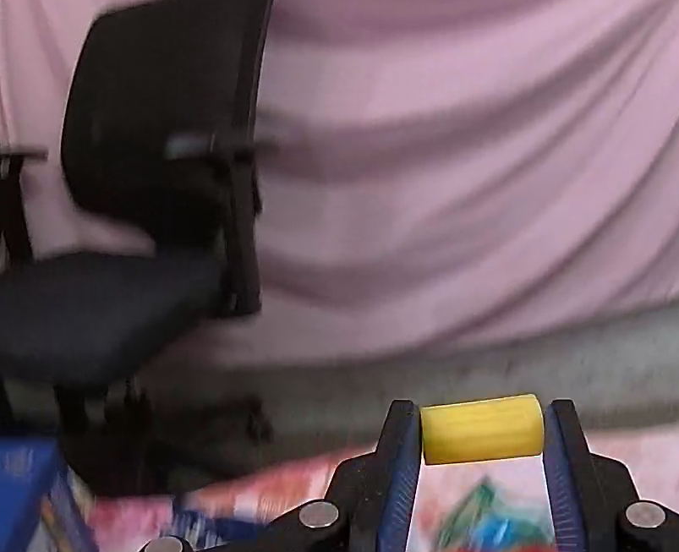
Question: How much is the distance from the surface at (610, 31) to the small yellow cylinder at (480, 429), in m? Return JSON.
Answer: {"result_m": 1.038}

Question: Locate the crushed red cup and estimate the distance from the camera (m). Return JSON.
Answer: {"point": null, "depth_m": null}

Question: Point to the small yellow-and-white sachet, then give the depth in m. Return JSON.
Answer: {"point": null, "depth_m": null}

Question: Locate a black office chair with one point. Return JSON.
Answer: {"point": [139, 216]}

